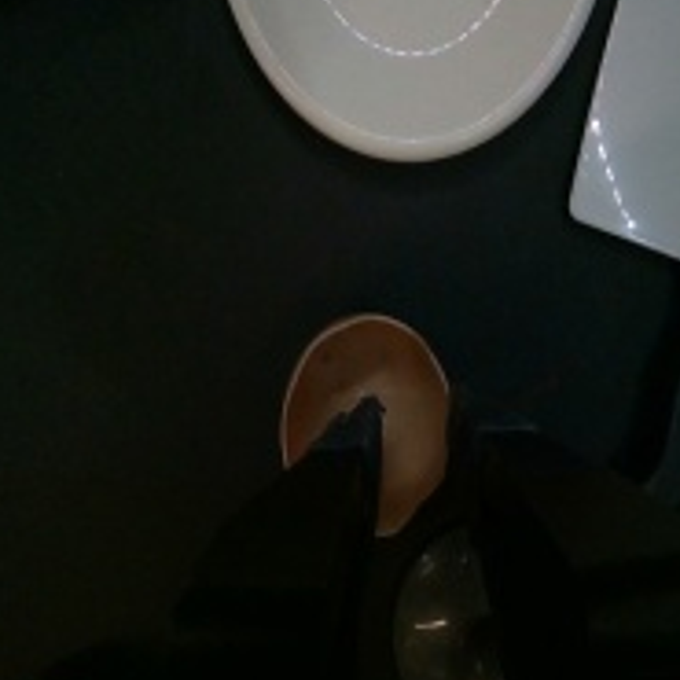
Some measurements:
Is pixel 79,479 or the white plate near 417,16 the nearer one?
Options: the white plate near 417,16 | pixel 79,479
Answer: the white plate near 417,16
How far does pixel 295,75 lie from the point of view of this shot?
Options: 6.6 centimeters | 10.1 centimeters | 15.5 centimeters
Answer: 15.5 centimeters
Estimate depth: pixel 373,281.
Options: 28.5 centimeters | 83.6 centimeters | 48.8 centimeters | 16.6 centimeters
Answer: 16.6 centimeters
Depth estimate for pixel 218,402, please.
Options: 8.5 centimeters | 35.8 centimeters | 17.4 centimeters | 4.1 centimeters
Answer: 17.4 centimeters
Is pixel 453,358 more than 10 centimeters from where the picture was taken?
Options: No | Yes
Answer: Yes
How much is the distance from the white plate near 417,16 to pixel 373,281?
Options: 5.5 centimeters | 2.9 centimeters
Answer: 5.5 centimeters
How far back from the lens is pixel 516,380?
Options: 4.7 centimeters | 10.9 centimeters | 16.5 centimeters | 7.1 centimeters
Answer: 16.5 centimeters
